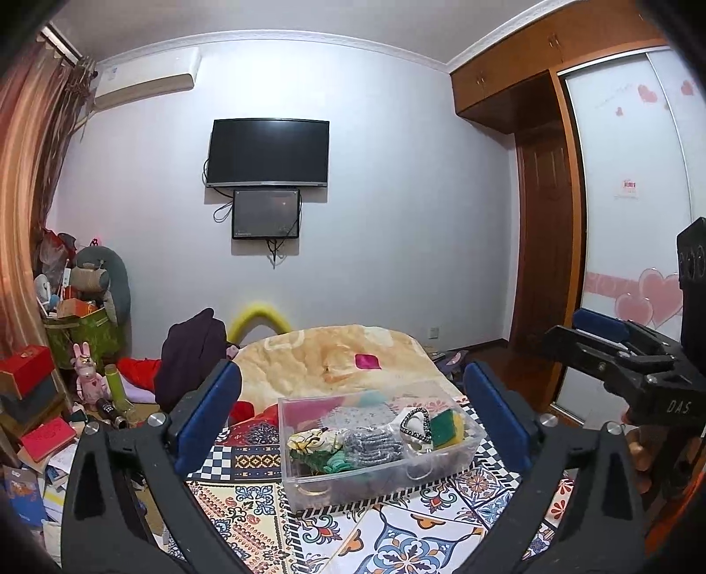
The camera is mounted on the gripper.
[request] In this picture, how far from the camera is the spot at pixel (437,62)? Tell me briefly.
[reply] Close to 163cm.
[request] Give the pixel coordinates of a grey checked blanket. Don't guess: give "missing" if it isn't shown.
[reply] missing
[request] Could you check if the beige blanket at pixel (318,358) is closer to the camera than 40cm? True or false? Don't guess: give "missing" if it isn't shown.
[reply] False.
